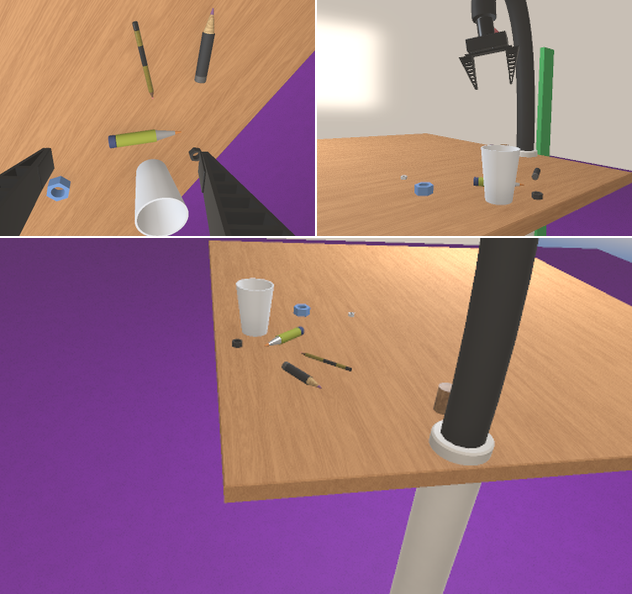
> Work out which of the pen at x=142, y=58 and the nut at x=193, y=152 is closer to the camera.
pen
> Taking the marker at x=205, y=50 as the reference, how far behind it is the cup at x=159, y=211 in depth in millimeters?
62
> Give me the direct distance from the marker at x=205, y=50 to the nut at x=193, y=152. (Unit: millimeters)
163
> What's the z-distance of the spot at pixel x=61, y=128 from the camera in millimeters?
399
> Camera-to-spot at pixel x=152, y=80 range in millimeters?
387
> Compute the depth of the spot at pixel x=185, y=112 in camera coordinates. (Unit: millimeters)
420
